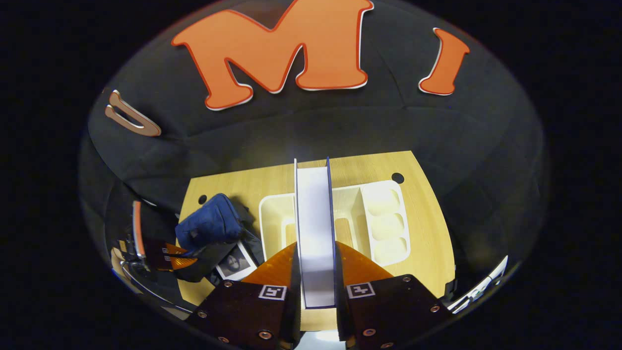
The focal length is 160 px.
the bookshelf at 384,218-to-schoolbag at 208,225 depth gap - 9.0 centimetres
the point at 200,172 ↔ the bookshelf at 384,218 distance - 71.9 centimetres
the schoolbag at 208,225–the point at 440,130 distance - 90.9 centimetres
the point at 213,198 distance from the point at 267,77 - 44.5 centimetres
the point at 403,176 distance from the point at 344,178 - 23.9 centimetres
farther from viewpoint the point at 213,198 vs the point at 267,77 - the point at 213,198
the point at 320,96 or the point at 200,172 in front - the point at 320,96
